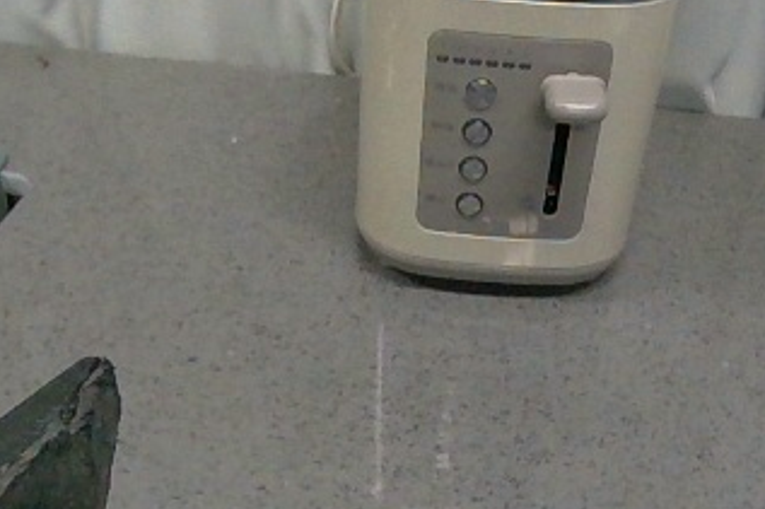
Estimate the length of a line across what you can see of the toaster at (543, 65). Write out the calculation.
True size ≈ 14.2 cm
Opposite edges: (359, 53), (660, 73)
Apparent size = √((660 − 359)² + (73 − 53)²) = 302 px
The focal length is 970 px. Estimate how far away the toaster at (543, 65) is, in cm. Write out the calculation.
Depth = focal length × true size / apparent size = 970 × 14.2 / 302 = 45.6 cm
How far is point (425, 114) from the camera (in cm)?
45.4
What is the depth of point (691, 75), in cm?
69.7
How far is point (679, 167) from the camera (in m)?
0.66
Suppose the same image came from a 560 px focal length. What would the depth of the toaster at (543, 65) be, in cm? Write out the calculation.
Depth = focal length × true size / apparent size = 560 × 14.2 / 302 = 26.3 cm
